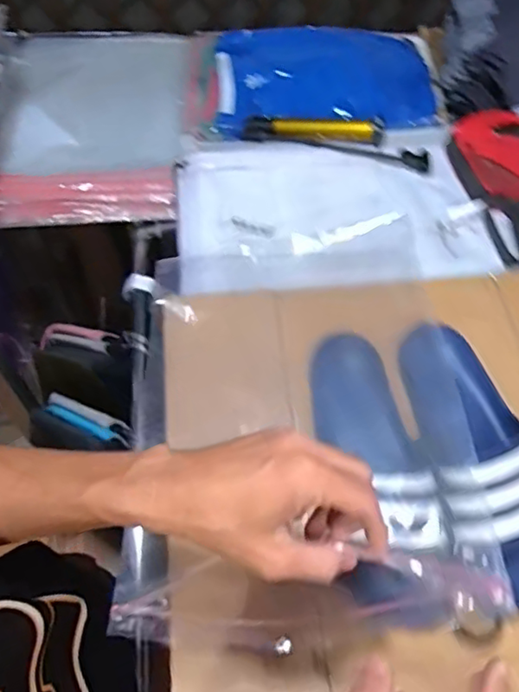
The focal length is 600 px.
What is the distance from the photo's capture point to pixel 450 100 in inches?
36.20

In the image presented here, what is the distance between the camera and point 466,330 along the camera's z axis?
70.4 centimetres

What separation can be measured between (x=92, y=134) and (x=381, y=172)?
1.605ft

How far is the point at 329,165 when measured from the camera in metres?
0.780

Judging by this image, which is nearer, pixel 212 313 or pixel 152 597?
pixel 152 597

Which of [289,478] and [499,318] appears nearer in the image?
[289,478]

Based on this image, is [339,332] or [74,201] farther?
[74,201]

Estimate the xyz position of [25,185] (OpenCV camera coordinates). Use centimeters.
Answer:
(-33.8, -23.2, 81.8)

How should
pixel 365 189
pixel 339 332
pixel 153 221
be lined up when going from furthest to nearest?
pixel 153 221 > pixel 365 189 > pixel 339 332

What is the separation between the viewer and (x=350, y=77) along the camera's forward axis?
0.921 metres

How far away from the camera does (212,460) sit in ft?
1.353

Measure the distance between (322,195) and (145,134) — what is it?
38.7cm

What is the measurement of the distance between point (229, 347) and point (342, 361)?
0.393 feet

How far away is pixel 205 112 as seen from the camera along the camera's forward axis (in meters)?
0.915

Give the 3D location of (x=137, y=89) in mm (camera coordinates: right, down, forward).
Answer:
(-217, -457, 993)

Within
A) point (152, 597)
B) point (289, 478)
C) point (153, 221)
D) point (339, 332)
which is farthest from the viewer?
point (153, 221)

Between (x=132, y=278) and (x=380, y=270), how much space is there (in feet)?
1.150

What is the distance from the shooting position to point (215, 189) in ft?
2.412

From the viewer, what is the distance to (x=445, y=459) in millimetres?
550

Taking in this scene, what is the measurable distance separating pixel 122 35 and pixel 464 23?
59.6 cm

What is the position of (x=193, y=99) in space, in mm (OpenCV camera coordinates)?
(-108, -406, 922)

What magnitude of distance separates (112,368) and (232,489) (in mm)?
573

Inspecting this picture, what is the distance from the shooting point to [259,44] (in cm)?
89.0
